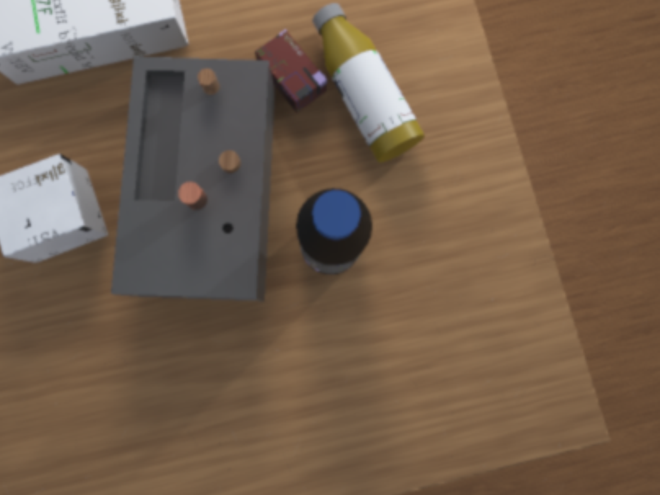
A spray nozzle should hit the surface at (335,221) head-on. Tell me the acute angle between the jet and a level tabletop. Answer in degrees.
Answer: Around 90°.
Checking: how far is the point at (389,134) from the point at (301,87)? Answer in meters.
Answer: Around 0.10 meters.
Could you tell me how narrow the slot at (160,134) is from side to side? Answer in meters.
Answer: Around 0.03 meters.
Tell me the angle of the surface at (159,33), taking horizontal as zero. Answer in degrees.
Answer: Around 90°.
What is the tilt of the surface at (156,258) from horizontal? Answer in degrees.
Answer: Around 0°.
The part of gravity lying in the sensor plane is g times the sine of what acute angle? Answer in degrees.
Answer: Around 7°.
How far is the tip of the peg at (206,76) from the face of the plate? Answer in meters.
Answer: Around 0.02 meters.
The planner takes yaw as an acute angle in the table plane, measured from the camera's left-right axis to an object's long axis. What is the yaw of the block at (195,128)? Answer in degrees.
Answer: Around 88°.
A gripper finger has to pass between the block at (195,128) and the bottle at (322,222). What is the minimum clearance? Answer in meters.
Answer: Around 0.03 meters.
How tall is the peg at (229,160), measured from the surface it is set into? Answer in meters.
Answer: Around 0.01 meters.
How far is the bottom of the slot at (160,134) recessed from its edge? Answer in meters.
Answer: Around 0.01 meters.
